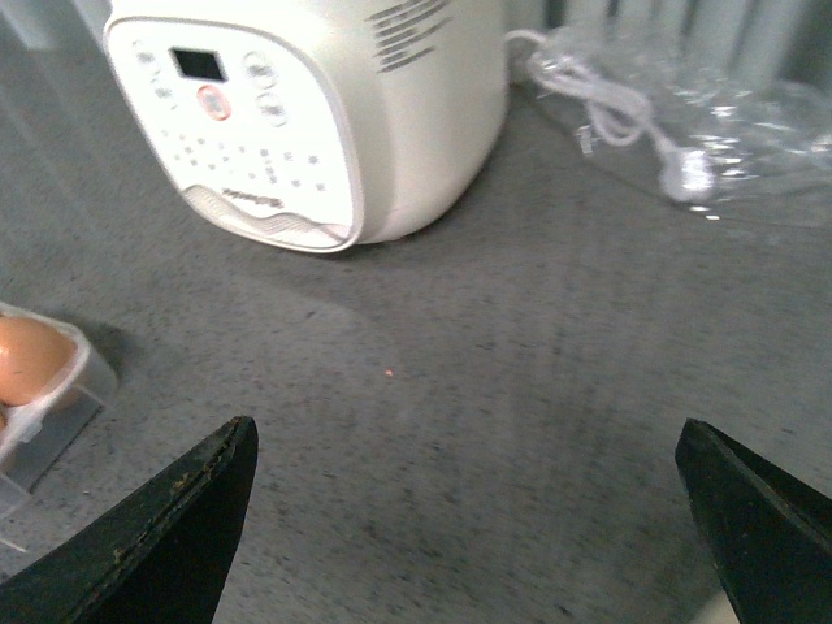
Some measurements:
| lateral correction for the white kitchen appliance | Left. |
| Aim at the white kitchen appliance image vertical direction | Up. |
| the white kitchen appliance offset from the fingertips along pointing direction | 186 millimeters. |
